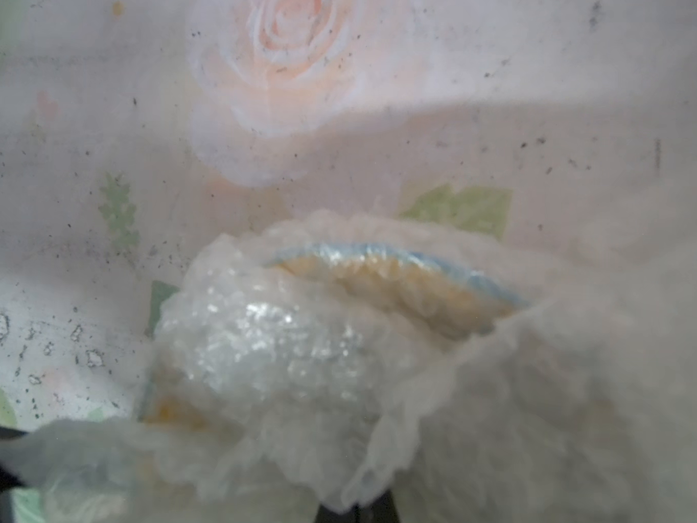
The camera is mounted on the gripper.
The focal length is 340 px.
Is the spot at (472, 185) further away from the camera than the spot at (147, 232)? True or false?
False
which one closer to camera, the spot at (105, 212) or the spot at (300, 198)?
Checking the spot at (105, 212) against the spot at (300, 198), the one with less depth is the spot at (300, 198).
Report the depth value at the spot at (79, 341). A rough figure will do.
The depth of the spot at (79, 341) is 17 centimetres.
